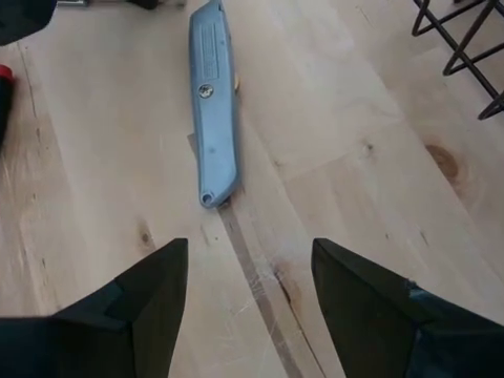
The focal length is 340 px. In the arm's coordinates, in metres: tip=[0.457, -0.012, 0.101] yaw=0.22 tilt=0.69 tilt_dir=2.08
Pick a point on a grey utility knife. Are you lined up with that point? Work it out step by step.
Grey utility knife: at (211, 59)
Where the gripper would land, going straight down: (274, 269)
Offset right in the image ≈ -0.033 m
Offset up in the image ≈ 0.135 m
Image right, in the arm's axes = (cos(yaw), sin(yaw)) = (cos(0.22), sin(0.22)) = (0.976, 0.218)
Image up, in the arm's axes = (-sin(yaw), cos(yaw)) = (-0.218, 0.976)
Move = offset right · image right + offset up · image up = -0.033 · (0.976, 0.218) + 0.135 · (-0.218, 0.976) = (-0.062, 0.125) m
New position = tip + move = (0.457, -0.012) + (-0.062, 0.125) = (0.395, 0.113) m
Distance to move = √((-0.062)² + 0.125²) = 0.140 m
Lined up (within 0.02 m)? 0.140 ≥ 0.02, so no
